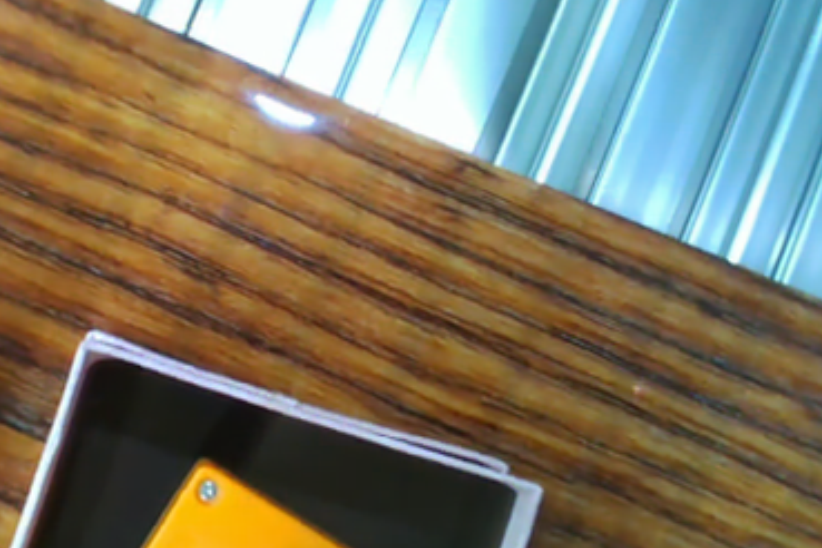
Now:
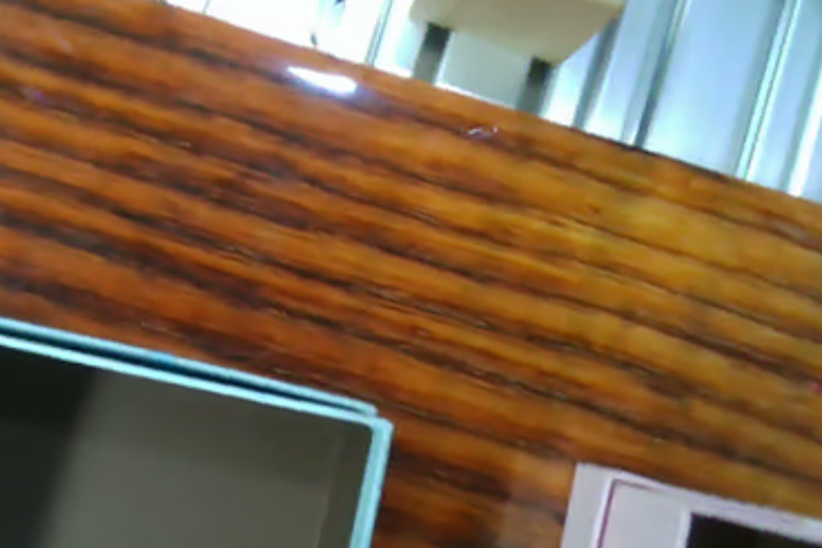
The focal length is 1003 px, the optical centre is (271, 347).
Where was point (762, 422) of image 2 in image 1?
[291, 315]
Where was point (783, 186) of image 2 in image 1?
[337, 91]
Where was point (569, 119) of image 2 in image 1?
[134, 5]
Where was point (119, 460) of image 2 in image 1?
out of view
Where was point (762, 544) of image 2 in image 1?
[271, 429]
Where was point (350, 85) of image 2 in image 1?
out of view
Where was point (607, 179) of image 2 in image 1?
[162, 67]
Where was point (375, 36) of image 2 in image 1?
out of view
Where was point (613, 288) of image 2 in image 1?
[158, 172]
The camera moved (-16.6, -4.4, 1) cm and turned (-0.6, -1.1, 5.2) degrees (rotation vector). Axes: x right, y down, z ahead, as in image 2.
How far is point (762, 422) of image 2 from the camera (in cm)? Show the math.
In image 1: (291, 315)
Lens distortion: small
With the camera's turn undone = (291, 315) rotated by (0.6, 1.1, -5.2) degrees = (307, 302)
Disparity in x = 307 − 762 = -455 px
Pixels from centre = 307 − 271 = 36 px
Depth = (focal length × move right − pixels from centre × move ahead) ÷ disparity = (1003 × (-16.6) − 36 × 1) ÷ (-455) = (-16649.8 − 36) ÷ (-455) = -16685.8 ÷ (-455) = 36.7 cm
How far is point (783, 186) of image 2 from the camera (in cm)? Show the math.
In image 1: (337, 91)
Lens distortion: small
With the camera's turn undone = (337, 91) rotated by (0.6, 1.1, -5.2) degrees = (332, 74)
Disparity in x = 332 − 783 = -451 px
Pixels from centre = 332 − 271 = 61 px
Depth = (focal length × move right − pixels from centre × move ahead) ÷ disparity = (1003 × (-16.6) − 61 × 1) ÷ (-451) = (-16649.8 − 61) ÷ (-451) = -16710.8 ÷ (-451) = 37.1 cm
